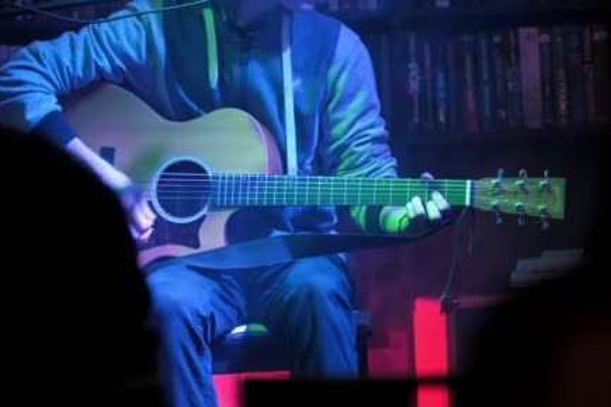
[INFO] camera range to the guitar headstock seen at [521, 197]: 8ft
[INFO] pixel [89, 141] vs pixel [256, 389] depth delta: 4ft
[INFO] the guitar neck seen at [330, 190] z-depth: 8ft
[INFO] the acoustic guitar seen at [253, 173] depth from viewpoint: 8ft
[INFO] pixel [339, 209] z distance from camera: 8ft
[INFO] pixel [238, 16] depth value: 8ft
